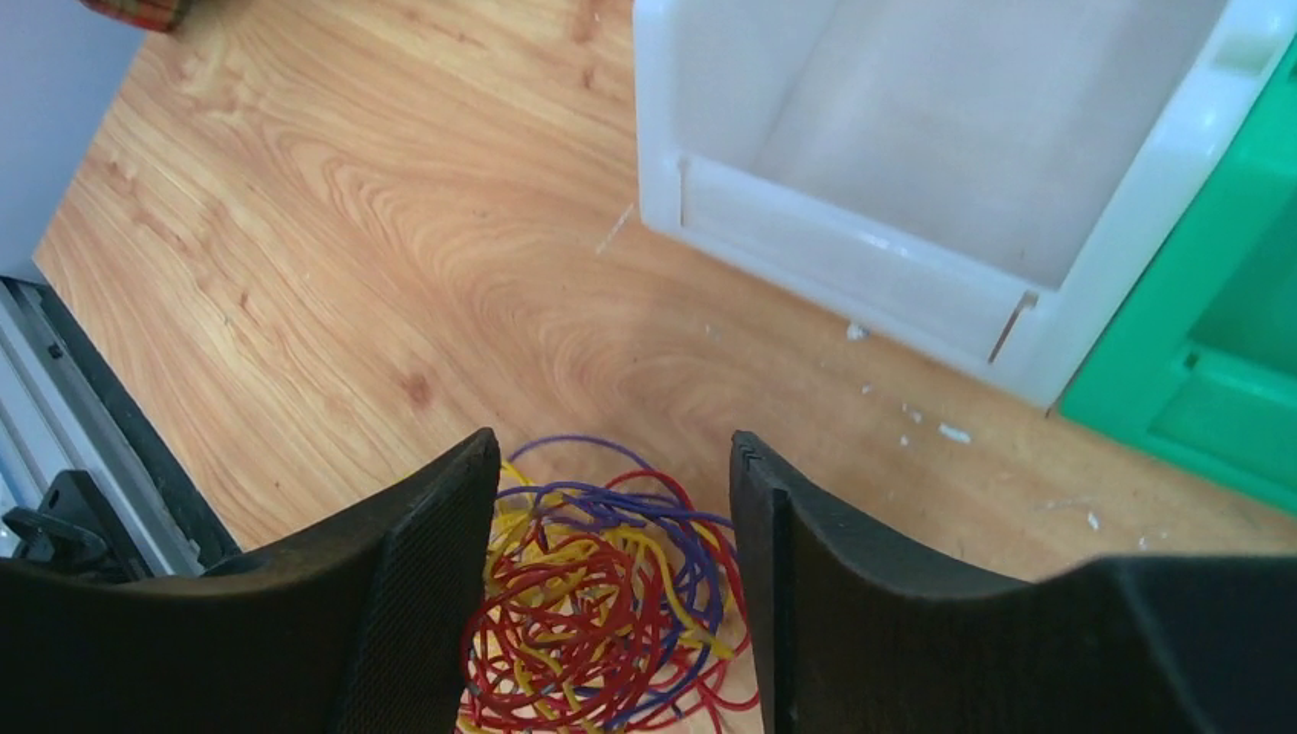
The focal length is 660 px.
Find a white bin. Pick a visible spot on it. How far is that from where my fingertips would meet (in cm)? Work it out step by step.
Where the fingertips would meet: at (616, 450), depth: about 14.9 cm
White bin: at (938, 159), depth: about 19.5 cm
Ahead = object depth - fingertip depth = 19.5 - 14.9 = 4.6 cm
Right of the fingertips: about 9.4 cm
Down from the fingertips: about -8.0 cm
Straight-line distance = sqrt(ahead^2 + right^2 + down^2) = sqrt(4.6^2 + 9.4^2 + (-8.0)^2) = 13.2 cm
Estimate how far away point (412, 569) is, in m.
0.090
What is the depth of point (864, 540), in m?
0.085
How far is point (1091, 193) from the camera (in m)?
0.176
